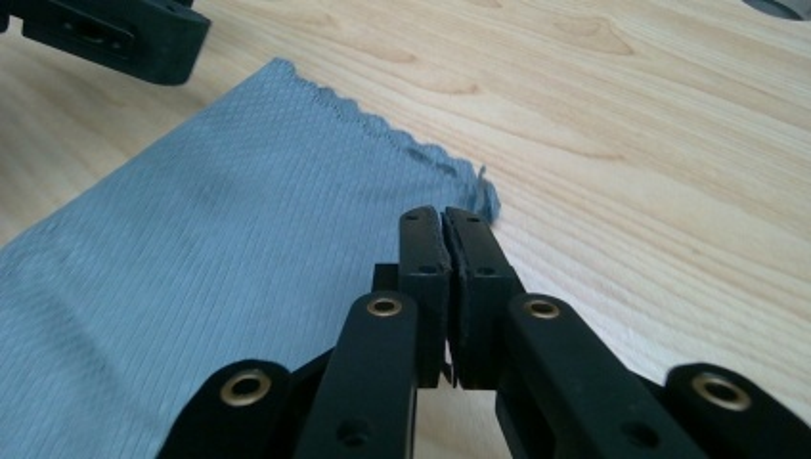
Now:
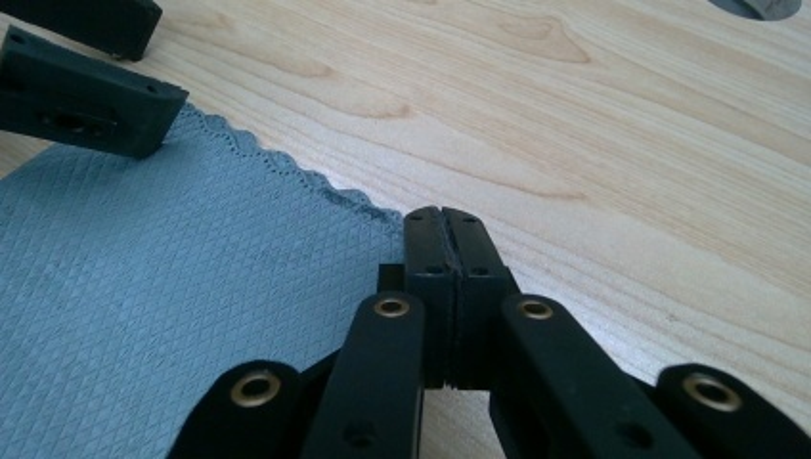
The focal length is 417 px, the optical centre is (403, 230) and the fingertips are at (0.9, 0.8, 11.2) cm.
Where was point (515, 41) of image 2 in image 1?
[568, 36]
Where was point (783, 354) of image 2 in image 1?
[795, 287]
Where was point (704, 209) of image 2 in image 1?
[730, 171]
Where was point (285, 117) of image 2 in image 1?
[380, 91]
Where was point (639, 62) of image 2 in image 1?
[678, 54]
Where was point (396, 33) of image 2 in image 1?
[468, 30]
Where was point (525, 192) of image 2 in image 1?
[572, 152]
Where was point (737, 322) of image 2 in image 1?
[755, 259]
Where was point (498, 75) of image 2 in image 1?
[552, 63]
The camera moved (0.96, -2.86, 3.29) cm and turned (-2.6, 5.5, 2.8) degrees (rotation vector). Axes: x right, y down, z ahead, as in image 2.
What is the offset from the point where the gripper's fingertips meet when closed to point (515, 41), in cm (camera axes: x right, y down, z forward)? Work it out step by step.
Match in image 1: (568, 36)
Lens distortion: small
Corrected for the turn = (568, 36) rotated by (2.6, -5.5, -2.8) degrees = (517, 12)
Parallax in y = 12 - 41 = -29 px
Pixels from centre = 12 - 230 = -218 px
Depth = (focal length * move down - pixels from centre * move ahead) / parallax = (417 * (-2.86) - (-218) * 3.29) / (-29) = (-1192.62 - (-717.22)) / (-29) = -475.4 / (-29) = 16.4 cm
Right of the camera = (x - centre x) * depth / focal length = (515 - 403) * 16.4 / 417 = 4.4 cm
Down from the camera = (y - centre y) * depth / focal length = (41 - 230) * 16.4 / 417 = -7.4 cm
From the fingertips = (right, down, depth) - fingertips = (4.4, -7.4, 16.4) - (0.9, 0.8, 11.2) = (3.5, -8.2, 5.2) cm
Between the fingers? no
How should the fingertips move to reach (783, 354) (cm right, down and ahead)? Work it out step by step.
Match in image 1: (795, 287)
Lens distortion: small
Corrected for the turn = (795, 287) rotated by (2.6, -5.5, -2.8) degrees = (726, 247)
Parallax in y = 247 - 354 = -107 px
Pixels from centre = 247 - 230 = 17 px
Depth = (focal length * move down - pixels from centre * move ahead) / parallax = (417 * (-2.86) - 17 * 3.29) / (-107) = (-1192.62 - 55.93) / (-107) = -1248.55 / (-107) = 11.7 cm
Right of the camera = (x - centre x) * depth / focal length = (783 - 403) * 11.7 / 417 = 10.7 cm
Down from the camera = (y - centre y) * depth / focal length = (354 - 230) * 11.7 / 417 = 3.5 cm
From the fingertips = (right, down, depth) - fingertips = (10.7, 3.5, 11.7) - (0.9, 0.8, 11.2) = (9.8, 2.7, 0.5) cm
Between the fingers? no
